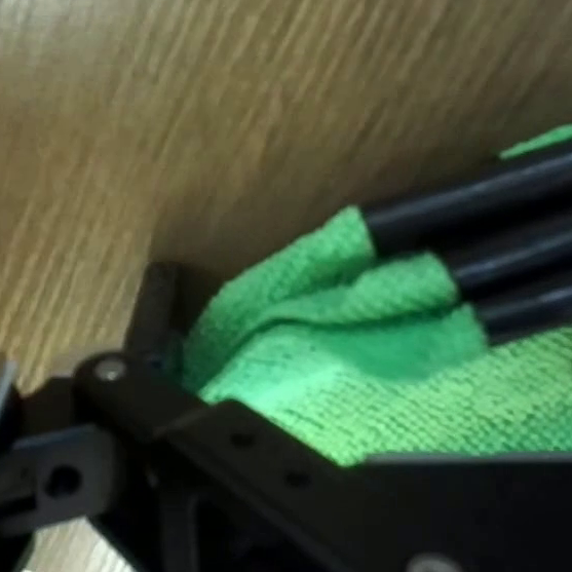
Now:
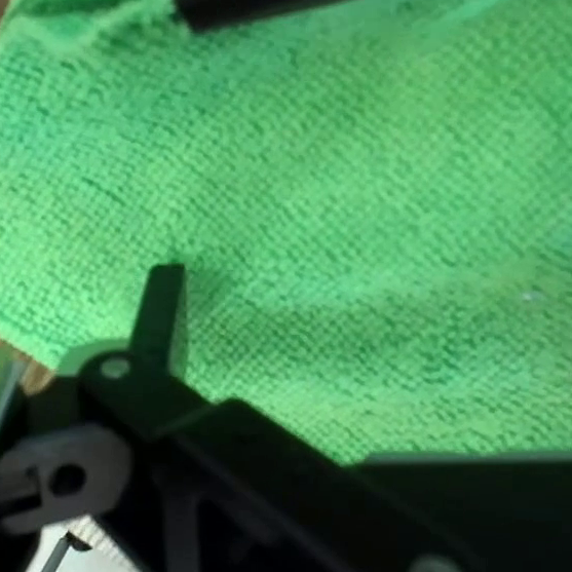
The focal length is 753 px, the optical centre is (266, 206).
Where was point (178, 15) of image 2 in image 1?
moved
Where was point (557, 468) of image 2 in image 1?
on the gripper
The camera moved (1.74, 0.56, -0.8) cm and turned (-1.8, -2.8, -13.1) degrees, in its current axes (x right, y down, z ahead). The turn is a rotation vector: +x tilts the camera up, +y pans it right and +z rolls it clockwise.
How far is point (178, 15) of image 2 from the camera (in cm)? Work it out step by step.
Match in image 1: it moved, so can't triangulate
Estimated depth ≈ 13.5 cm
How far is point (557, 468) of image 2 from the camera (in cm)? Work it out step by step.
Match in image 1: it moves with the camera, so can't triangulate
Estimated depth ≈ 9.5 cm
